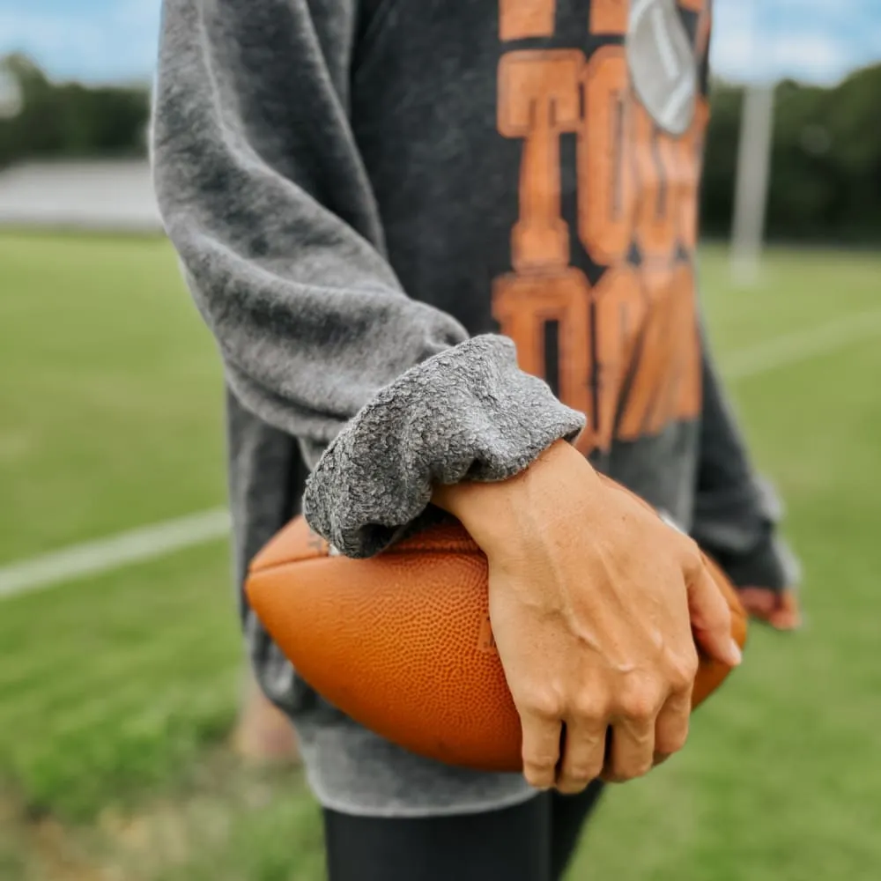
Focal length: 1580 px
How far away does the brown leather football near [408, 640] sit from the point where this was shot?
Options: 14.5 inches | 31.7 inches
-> 31.7 inches
